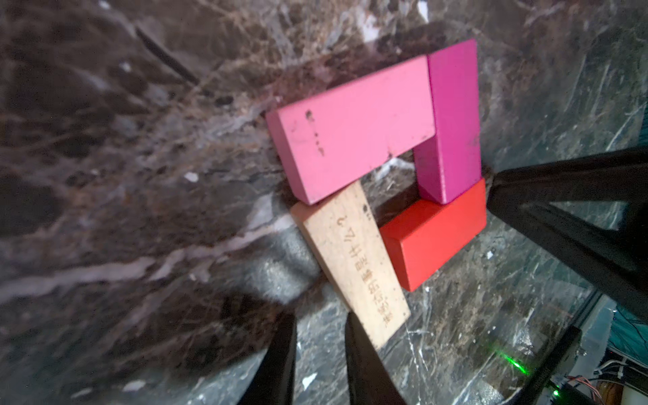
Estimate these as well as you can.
Operator: Is the closest approach of the TCP's axis to the pink block at (353, 129) within 2 inches?
Robot: No.
Operator: Which of these is nearer to the robot's fingertips: the magenta block at (450, 122) or the tan block at (353, 259)?
Robot: The tan block.
Operator: Teleop check: in the wrist view, should I jog up or down to line up with the red block at (435, 235), and how far? No need to be exact.
Robot: Up 1 inch.
Operator: What's the remaining forward stroke to the red block at (435, 235)? No need to be exact.
Robot: 1 inch.
Operator: Looking at the image, how far left or right of the fingertips is the red block at (435, 235)? No need to be exact.
Robot: Right 2 inches.
